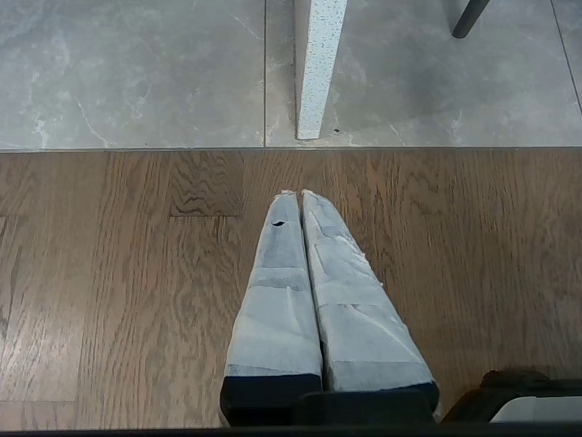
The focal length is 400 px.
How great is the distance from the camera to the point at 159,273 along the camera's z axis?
665 millimetres

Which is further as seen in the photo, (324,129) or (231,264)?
(324,129)

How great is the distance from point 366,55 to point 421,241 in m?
0.40

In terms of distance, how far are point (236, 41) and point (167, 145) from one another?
0.28 m

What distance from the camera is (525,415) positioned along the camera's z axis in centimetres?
39.9

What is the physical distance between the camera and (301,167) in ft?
2.44

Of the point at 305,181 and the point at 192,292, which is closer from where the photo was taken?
the point at 192,292

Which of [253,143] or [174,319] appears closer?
[174,319]

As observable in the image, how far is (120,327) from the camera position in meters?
0.63

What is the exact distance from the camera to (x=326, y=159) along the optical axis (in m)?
0.75

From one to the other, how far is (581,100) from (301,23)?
1.953 ft

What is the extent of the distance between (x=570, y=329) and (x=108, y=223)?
80.6 centimetres

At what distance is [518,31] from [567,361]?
0.66m

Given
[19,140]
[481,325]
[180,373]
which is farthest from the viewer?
[19,140]

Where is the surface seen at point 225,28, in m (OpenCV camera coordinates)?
(-0.142, -0.403, 0.840)

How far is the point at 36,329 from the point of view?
62.5 cm

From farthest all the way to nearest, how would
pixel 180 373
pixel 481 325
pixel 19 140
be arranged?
pixel 19 140, pixel 481 325, pixel 180 373

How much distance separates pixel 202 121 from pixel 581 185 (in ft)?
2.35

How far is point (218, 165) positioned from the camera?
0.74 metres

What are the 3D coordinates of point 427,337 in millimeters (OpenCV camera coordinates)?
(222, 195, 660)

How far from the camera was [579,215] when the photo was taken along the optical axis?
74.1cm

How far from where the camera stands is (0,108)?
0.75 meters

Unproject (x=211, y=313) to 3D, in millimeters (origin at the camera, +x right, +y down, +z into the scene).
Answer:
(-134, 159, 650)
